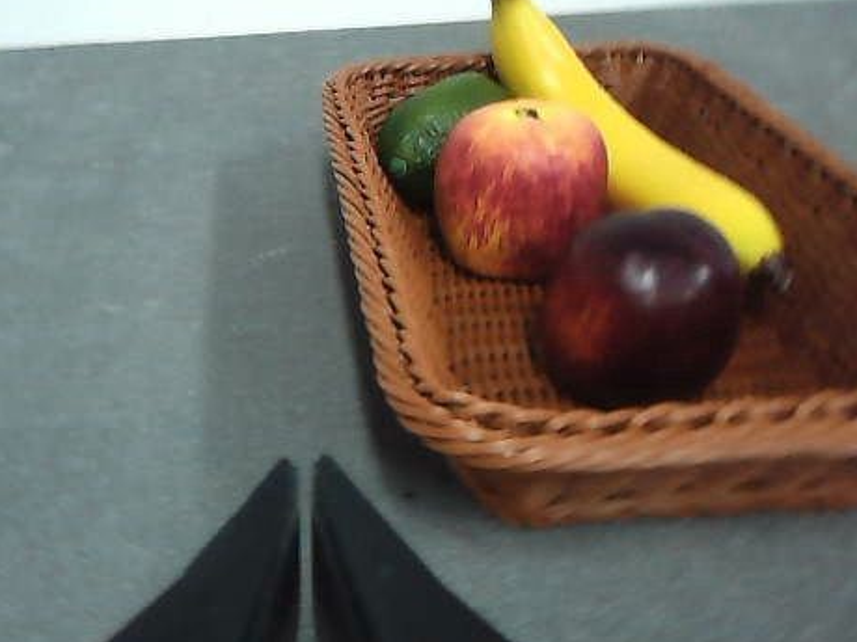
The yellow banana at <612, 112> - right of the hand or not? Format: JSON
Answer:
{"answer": true}
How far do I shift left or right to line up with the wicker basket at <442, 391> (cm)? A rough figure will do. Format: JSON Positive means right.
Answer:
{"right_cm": 3}
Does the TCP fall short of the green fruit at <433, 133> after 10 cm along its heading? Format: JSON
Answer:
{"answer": true}
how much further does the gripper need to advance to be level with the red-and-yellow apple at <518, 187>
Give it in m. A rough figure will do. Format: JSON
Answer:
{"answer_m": 0.21}
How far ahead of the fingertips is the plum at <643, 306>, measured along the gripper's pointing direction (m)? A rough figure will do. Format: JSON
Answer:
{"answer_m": 0.13}
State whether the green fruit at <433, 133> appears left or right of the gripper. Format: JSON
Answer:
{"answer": "right"}
